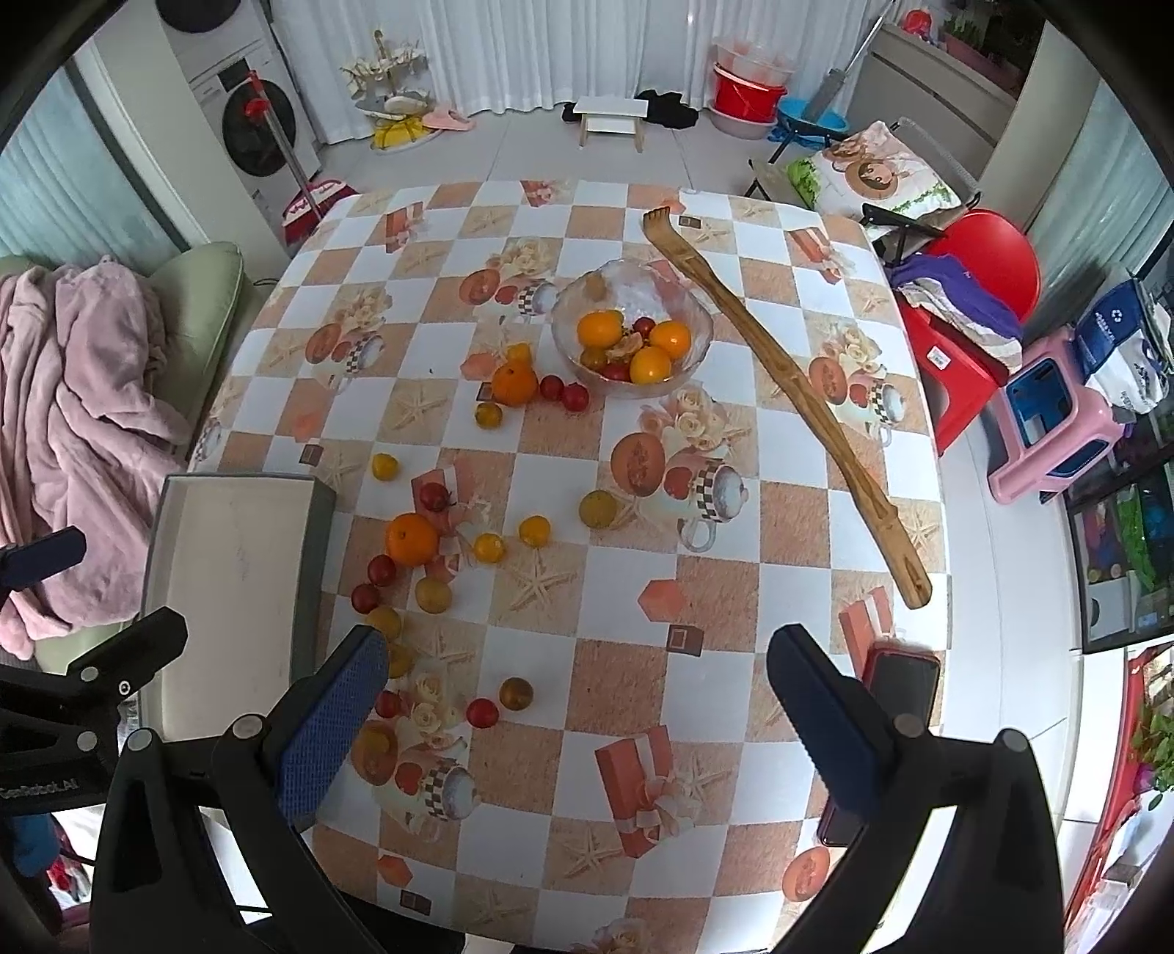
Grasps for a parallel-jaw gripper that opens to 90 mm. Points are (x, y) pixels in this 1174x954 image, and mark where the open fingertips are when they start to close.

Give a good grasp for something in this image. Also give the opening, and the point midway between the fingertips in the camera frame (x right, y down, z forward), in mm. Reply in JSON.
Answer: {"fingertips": [[534, 509], [536, 560]], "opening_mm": 38, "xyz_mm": [-29, 24, 322]}

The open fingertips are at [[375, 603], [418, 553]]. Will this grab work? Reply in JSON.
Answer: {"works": false, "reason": "finger_hits_object"}

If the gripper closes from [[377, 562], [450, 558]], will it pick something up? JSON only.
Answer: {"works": false, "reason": "blocked"}

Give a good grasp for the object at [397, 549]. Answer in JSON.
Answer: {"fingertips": [[382, 543], [455, 542]]}

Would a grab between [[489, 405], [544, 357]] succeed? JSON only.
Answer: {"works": false, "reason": "blocked"}

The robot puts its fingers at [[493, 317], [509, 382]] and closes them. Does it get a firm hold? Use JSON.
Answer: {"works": false, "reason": "finger_hits_object"}

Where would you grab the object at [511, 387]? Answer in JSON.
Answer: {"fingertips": [[503, 343], [525, 421]]}

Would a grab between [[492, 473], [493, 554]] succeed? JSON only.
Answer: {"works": false, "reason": "finger_hits_object"}

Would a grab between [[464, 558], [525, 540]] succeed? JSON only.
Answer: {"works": false, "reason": "blocked"}

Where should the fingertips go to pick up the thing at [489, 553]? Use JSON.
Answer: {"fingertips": [[464, 551], [519, 550]]}

